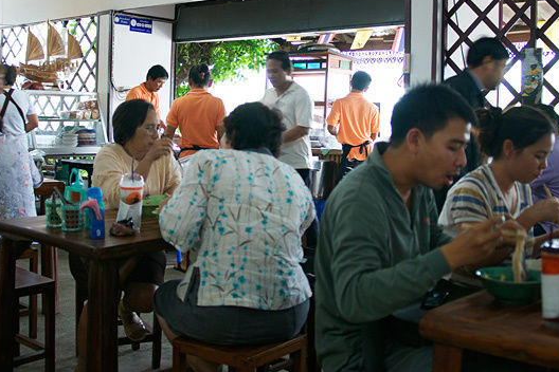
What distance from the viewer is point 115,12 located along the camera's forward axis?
25.5 feet

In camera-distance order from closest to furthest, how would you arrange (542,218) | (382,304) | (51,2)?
(382,304)
(542,218)
(51,2)

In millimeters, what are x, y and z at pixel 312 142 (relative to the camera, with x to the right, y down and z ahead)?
(373, -490, 7341)

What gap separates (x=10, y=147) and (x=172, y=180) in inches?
40.0

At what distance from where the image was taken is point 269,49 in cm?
901

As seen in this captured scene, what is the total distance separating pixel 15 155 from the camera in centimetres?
353

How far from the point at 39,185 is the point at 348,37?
5.74m

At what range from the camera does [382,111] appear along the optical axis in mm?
8740

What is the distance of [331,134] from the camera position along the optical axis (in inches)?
285

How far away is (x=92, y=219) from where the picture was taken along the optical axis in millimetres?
2295

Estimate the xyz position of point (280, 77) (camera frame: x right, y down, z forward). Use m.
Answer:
(0.01, -0.78, 4.73)

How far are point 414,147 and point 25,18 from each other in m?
8.88

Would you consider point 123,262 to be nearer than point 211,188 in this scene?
No

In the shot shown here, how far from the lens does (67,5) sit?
8.52 metres

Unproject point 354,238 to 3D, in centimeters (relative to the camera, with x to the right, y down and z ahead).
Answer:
(17, 12, 149)

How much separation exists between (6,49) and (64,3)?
269cm

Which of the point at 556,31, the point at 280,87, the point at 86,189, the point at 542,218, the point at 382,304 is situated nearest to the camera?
the point at 382,304

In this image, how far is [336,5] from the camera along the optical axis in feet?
20.9

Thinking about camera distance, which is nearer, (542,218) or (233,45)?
(542,218)

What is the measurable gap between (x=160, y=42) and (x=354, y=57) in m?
2.65

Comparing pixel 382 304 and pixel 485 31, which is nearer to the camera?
pixel 382 304

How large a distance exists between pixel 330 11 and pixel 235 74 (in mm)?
2824

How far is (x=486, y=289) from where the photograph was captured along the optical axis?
1521 mm
